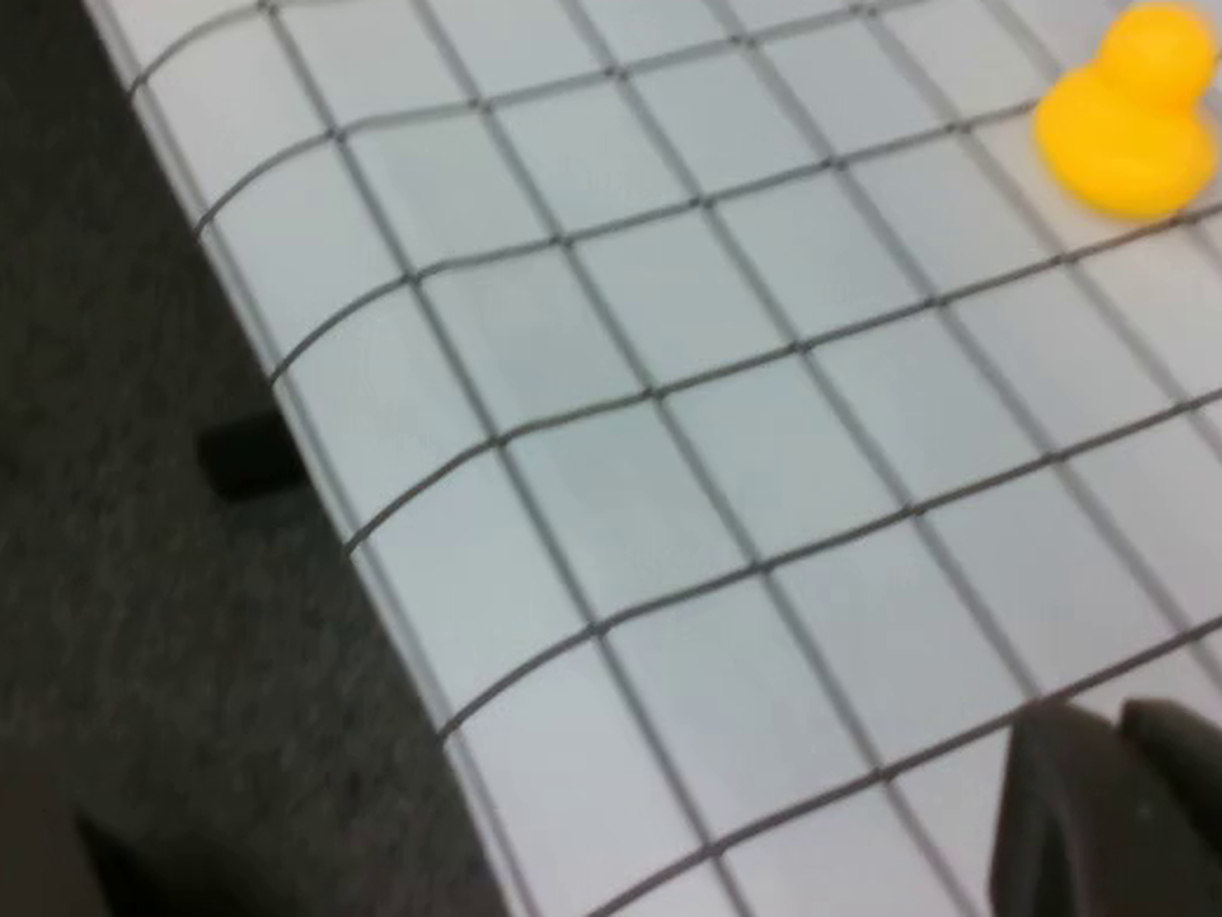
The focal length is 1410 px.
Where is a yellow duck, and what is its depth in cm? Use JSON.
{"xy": [1124, 137], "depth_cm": 35.4}
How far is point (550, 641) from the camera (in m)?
0.286
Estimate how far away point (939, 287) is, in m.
0.351
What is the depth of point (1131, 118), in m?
0.352
